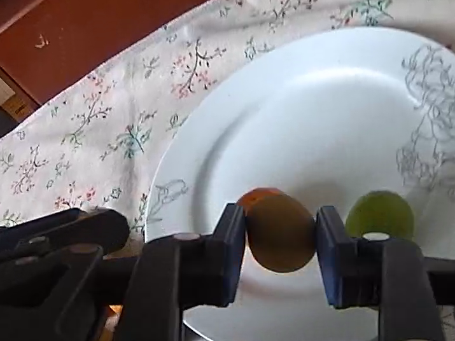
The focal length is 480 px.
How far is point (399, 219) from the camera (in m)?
0.19
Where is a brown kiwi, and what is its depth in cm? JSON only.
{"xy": [282, 226], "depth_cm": 13.6}
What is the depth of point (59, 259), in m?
0.08
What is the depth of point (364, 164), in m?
0.24
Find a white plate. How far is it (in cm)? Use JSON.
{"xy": [335, 117], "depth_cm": 27.3}
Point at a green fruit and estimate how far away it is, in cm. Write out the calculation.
Location: (380, 212)
Opposite edges: (348, 212), (413, 216)
Span in pixels = sqrt((413 - 348)**2 + (216 - 212)**2) = 65 px
Real span ~ 2.8 cm
Depth = focal length * real span / span in pixels = 480 * 2.8 / 65 = 20.7 cm
